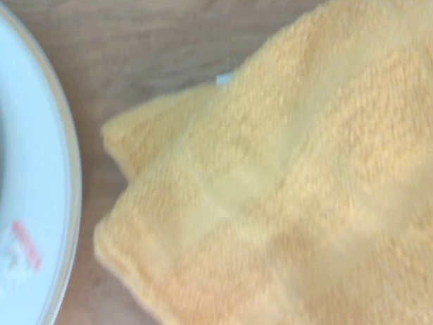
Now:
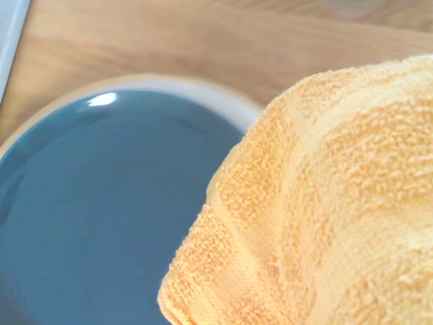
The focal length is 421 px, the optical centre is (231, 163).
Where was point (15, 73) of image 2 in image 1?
out of view
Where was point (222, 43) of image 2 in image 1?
out of view
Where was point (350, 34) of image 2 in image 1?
out of view
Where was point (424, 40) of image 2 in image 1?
out of view
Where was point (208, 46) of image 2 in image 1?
out of view
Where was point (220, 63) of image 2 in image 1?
out of view
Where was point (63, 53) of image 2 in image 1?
out of view
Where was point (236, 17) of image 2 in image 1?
out of view
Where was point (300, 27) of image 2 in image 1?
out of view
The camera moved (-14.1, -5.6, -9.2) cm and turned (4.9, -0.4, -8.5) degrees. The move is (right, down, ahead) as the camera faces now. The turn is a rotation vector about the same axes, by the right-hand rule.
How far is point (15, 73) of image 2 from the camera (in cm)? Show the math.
Match in image 1: out of view, so can't triangulate
Depth ≈ 34.4 cm
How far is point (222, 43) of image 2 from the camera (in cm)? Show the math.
Match in image 1: out of view, so can't triangulate
Depth ≈ 34.0 cm
